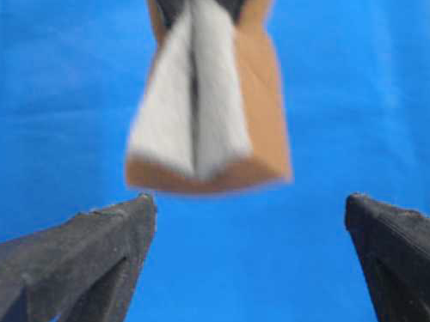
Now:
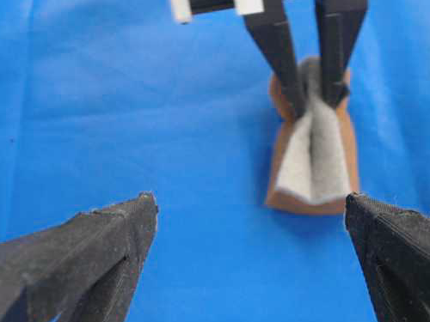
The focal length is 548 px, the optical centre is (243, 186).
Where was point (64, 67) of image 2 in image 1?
[41, 55]
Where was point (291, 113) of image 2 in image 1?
moved
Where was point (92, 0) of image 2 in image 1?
out of view
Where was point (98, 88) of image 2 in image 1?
[79, 79]
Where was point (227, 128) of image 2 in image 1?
hidden
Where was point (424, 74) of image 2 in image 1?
out of view
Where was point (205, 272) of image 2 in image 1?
[196, 290]
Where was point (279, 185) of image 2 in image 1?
moved
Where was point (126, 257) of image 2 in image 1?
on the gripper
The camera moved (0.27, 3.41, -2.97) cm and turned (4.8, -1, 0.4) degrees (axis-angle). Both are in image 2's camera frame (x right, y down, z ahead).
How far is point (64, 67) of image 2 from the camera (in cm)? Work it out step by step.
Match in image 1: (41, 55)
Lens distortion: small
Corrected for the turn = (41, 55) rotated by (-4.8, 1, -0.4) degrees = (54, 105)
Disparity in y = 105 - 67 = 38 px
Pixels from centre = 105 - 186 = -81 px
Depth = (focal length · move down - pixels from centre · move ahead) / disparity = (548 · 3.41 - (-81) · (-2.97)) / 38 = (1868.68 - 240.57) / 38 = 1628.11 / 38 = 42.8 cm
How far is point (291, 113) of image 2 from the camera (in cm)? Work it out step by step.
Match in image 1: it moved, so can't triangulate
Estimated depth ≈ 33.5 cm
